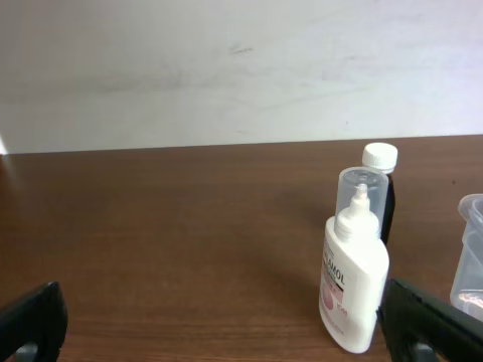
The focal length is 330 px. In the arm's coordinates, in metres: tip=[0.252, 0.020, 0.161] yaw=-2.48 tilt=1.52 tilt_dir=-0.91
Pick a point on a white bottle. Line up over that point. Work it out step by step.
White bottle: pixel (356, 256)
Spot straight below the gripper: below the image
Gap right in the image ≈ 0.081 m
Gap up in the image ≈ 0.097 m
Image right, in the arm's axes = (cos(yaw), sin(yaw)) = (cos(-2.48), sin(-2.48)) = (-0.789, -0.614)
Image up, in the arm's axes = (-sin(yaw), cos(yaw)) = (0.614, -0.789)
Move = gap right × image right + gap up × image up = 0.081 × (-0.789, -0.614) + 0.097 × (0.614, -0.789) = (-0.004, -0.126) m
Goal = tip + move = (0.252, 0.020) + (-0.004, -0.126) = (0.248, -0.106) m
Distance to move = √((-0.004)² + (-0.126)²) = 0.126 m
Already lined up (within 0.02 m)? 0.126 ≥ 0.02, so no
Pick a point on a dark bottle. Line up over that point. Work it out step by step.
Dark bottle: pixel (380, 152)
Spot straight below the gripper: below the image
Gap right in the image ≈ 0.141 m
Gap up in the image ≈ 0.212 m
Image right, in the arm's axes = (cos(yaw), sin(yaw)) = (cos(-2.48), sin(-2.48)) = (-0.789, -0.614)
Image up, in the arm's axes = (-sin(yaw), cos(yaw)) = (0.614, -0.789)
Move = gap right × image right + gap up × image up = 0.141 × (-0.789, -0.614) + 0.212 × (0.614, -0.789) = (0.019, -0.254) m
Goal = tip + move = (0.252, 0.020) + (0.019, -0.254) = (0.271, -0.234) m
Distance to move = √(0.019² + (-0.254)²) = 0.255 m
Already lined up (within 0.02 m)? 0.255 ≥ 0.02, so no
